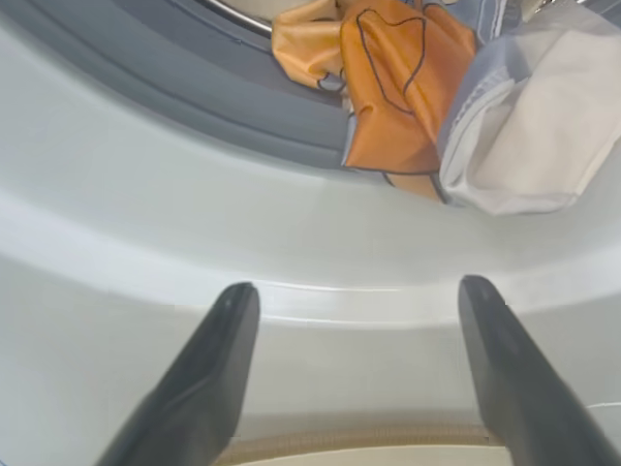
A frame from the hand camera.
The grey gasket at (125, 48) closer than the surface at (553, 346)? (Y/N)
Y
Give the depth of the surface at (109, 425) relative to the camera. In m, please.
0.310 meters
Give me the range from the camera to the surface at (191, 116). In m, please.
0.183 meters
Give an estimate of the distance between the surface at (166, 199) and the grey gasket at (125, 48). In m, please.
0.063 meters
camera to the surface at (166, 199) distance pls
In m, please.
0.209 meters
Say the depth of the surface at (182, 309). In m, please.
0.231 meters
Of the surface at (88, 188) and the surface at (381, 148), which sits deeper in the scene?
the surface at (88, 188)
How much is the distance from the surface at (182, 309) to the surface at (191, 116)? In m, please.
0.089 meters
